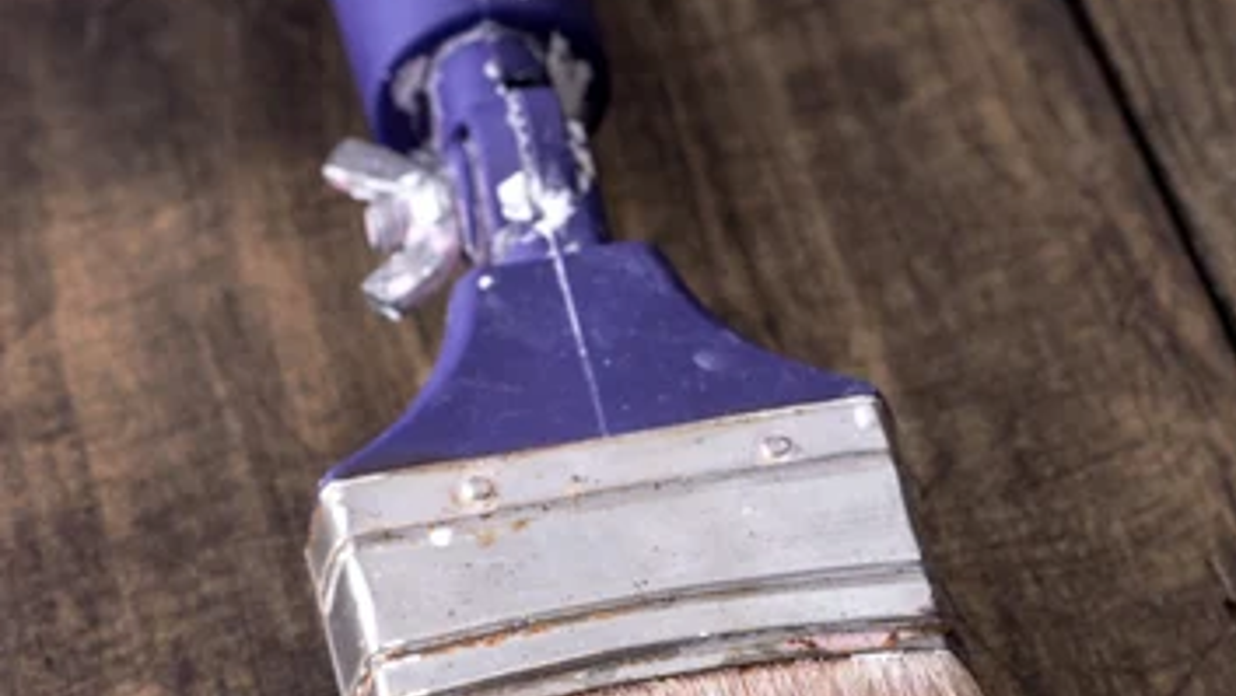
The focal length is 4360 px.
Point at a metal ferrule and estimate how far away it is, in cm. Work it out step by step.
Position in the image: (618, 568)
Opposite edges: (323, 617), (905, 512)
Apparent size = √((905 - 323)² + (617 - 512)²) = 591 px
Real size ≈ 6.0 cm
Distance = focal length × real size / apparent size = 4360 × 6.0 / 591 = 44.3 cm
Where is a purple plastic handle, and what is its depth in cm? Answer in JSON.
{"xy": [498, 103], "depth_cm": 49.6}
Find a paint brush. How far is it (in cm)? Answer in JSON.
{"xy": [639, 603], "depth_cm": 44.3}
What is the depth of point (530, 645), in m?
0.440
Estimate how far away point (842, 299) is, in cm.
51.7
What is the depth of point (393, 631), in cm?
43.9
